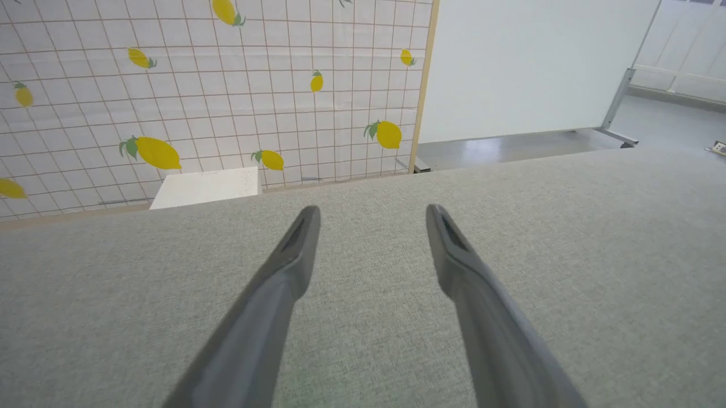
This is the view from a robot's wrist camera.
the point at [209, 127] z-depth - 25.3 in.
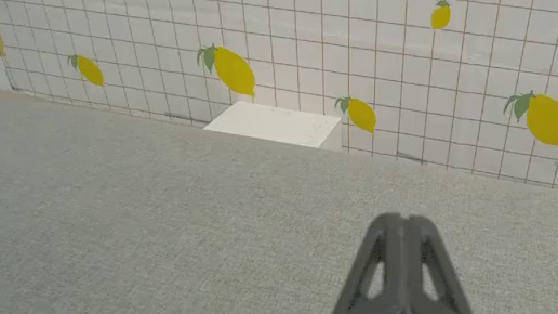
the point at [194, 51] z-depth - 42.1 in.
